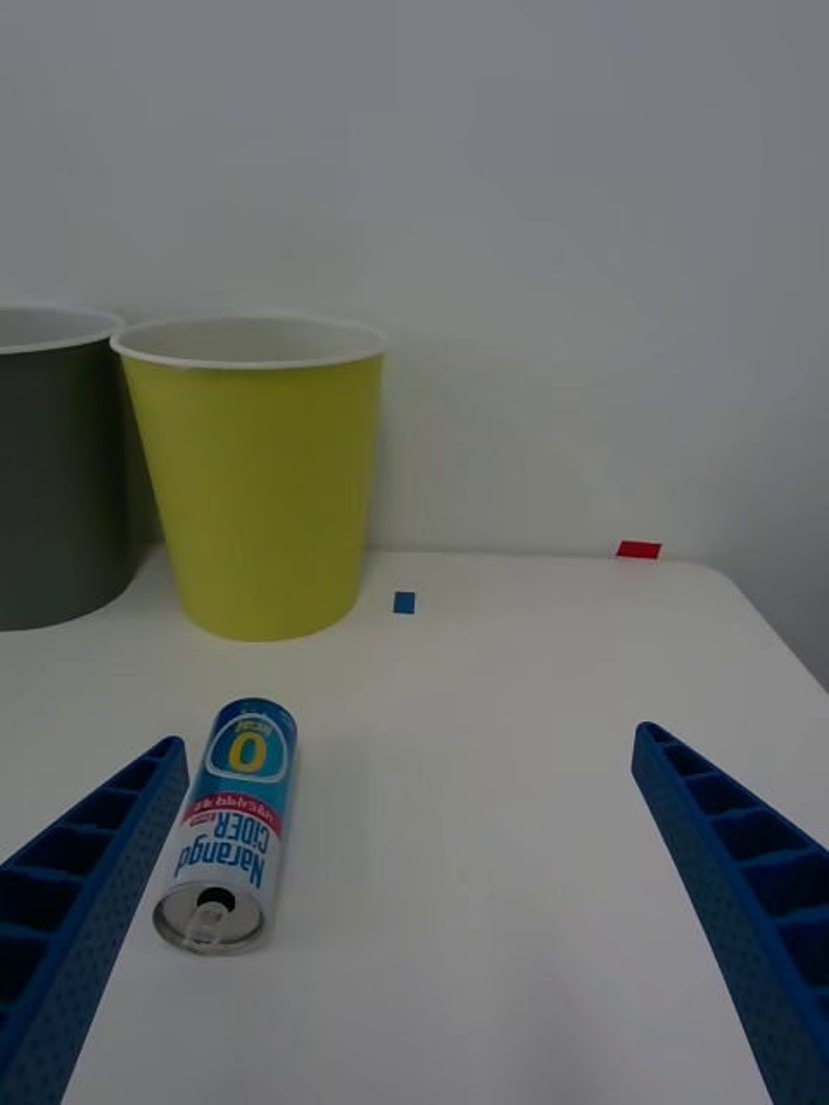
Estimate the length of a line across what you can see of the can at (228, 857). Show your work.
Physical size ≈ 13.6 cm
Opposite edges: (203, 954), (270, 702)
Size in pixels = √((270 - 203)² + (954 - 702)²) = 261 px
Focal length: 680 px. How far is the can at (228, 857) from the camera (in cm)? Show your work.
Distance from the camera = focal length × physical size / size in pixels = 680 × 13.6 / 261 = 35.4 cm
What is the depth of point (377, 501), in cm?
69.3
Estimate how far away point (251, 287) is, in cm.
58.8
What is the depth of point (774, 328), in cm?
61.3
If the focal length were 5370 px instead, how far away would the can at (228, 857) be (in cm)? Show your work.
Distance from the camera = focal length × physical size / size in pixels = 5370 × 13.6 / 261 = 279.8 cm
